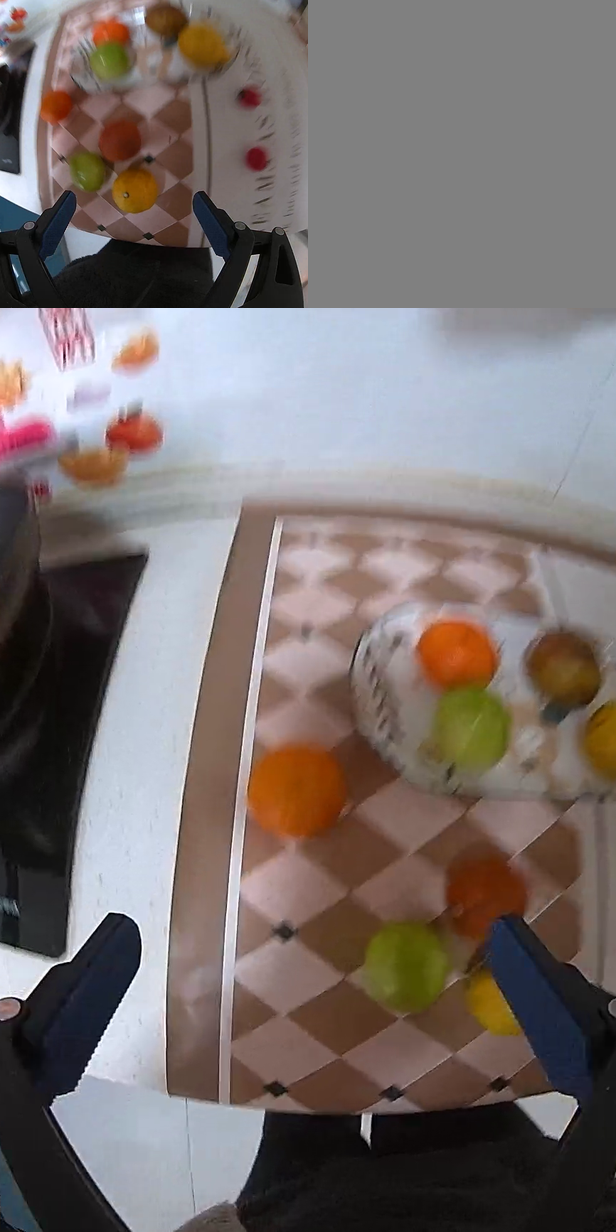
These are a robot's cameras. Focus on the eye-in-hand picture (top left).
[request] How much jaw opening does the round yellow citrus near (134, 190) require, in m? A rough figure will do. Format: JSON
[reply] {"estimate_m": 0.06}
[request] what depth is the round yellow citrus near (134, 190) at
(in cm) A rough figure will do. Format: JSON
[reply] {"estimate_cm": 17}
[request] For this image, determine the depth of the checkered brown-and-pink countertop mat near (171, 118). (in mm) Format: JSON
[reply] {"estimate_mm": 210}
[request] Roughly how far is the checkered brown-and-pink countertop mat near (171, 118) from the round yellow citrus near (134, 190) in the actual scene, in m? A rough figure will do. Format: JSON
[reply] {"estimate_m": 0.11}
